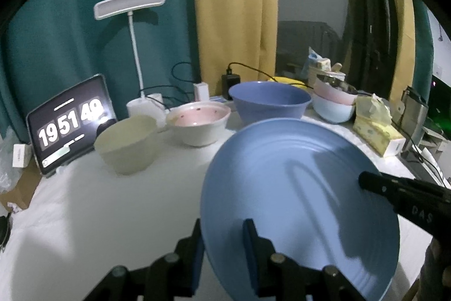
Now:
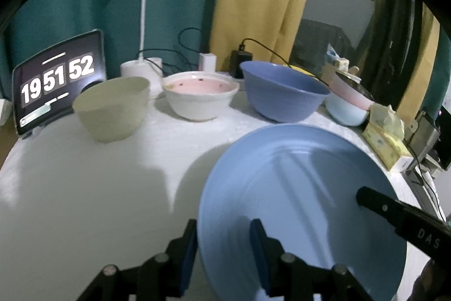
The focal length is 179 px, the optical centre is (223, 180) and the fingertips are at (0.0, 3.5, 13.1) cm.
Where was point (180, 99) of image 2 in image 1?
[184, 131]
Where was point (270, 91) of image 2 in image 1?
[256, 111]
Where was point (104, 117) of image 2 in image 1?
[124, 155]
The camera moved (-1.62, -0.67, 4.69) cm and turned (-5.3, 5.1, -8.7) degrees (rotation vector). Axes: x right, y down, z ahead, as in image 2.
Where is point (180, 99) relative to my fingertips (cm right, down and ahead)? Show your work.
Same point in image 1: (184, 131)
Lens distortion: small
With the camera's turn undone = (184, 131) rotated by (5.3, -5.1, 8.7) degrees = (175, 104)
Shift in x = 175 - 180 = -5 px, too small to triangulate
Estimated depth ~ 22.1 cm
Right of the camera ~ -5.9 cm
Down from the camera ~ -10.9 cm
Offset = (right, down, depth) - fingertips = (-5.9, -10.9, 22.1) - (0.0, 3.5, 13.1) = (-5.9, -14.4, 9.0) cm
Between the fingers? no
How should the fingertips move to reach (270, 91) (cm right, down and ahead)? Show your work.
Same point in image 1: (256, 111)
Lens distortion: too large to triangulate
Estimated depth ~ 22.9 cm
Right of the camera ~ 6.8 cm
Down from the camera ~ -12.7 cm
Offset = (right, down, depth) - fingertips = (6.8, -12.7, 22.9) - (0.0, 3.5, 13.1) = (6.8, -16.2, 9.8) cm
Between the fingers? no
